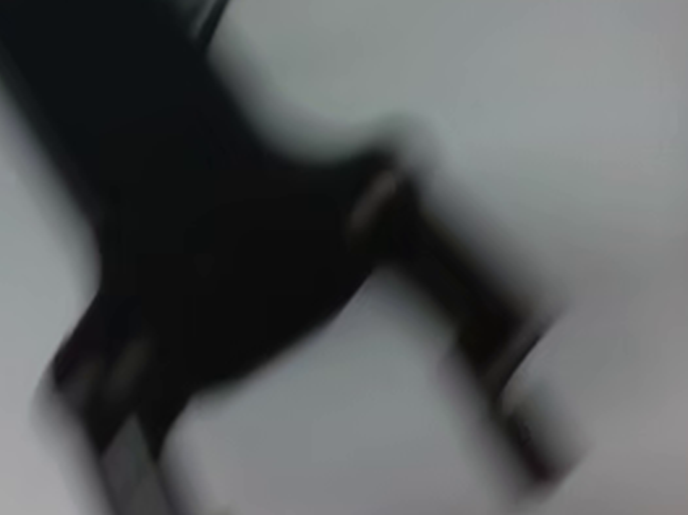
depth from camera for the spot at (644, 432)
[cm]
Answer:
43.9 cm
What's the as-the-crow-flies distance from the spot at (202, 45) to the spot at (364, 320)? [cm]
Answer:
16.8 cm
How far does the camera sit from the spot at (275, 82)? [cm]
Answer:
51.0 cm
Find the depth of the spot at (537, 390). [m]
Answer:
0.446 m
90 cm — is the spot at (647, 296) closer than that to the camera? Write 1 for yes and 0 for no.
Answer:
1
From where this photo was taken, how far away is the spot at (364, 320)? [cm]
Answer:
46.0 cm
